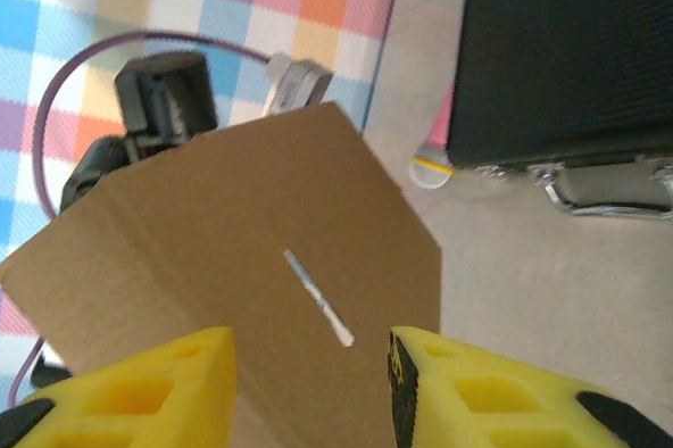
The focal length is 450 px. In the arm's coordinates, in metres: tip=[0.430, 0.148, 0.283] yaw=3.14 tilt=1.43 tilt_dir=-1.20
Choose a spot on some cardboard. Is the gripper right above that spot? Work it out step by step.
Cardboard: pixel (168, 252)
Where the gripper would land: right of the image
Offset right in the image ≈ -0.019 m
Offset up in the image ≈ 0.028 m
Image right, in the arm's axes = (cos(yaw), sin(yaw)) = (cos(3.14), sin(3.14)) = (-1.000, 0.002)
Image up, in the arm's axes = (-sin(yaw), cos(yaw)) = (-0.002, -1.000)
Move = offset right * image right + offset up * image up = -0.019 * (-1.000, 0.002) + 0.028 * (-0.002, -1.000) = (0.019, -0.028) m
Goal = tip + move = (0.430, 0.148) + (0.019, -0.028) = (0.449, 0.120) m
Distance to move = sqrt(0.019^2 + (-0.028)^2) = 0.034 m
Lined up (within 0.02 m)? 0.034 >= 0.02, so no
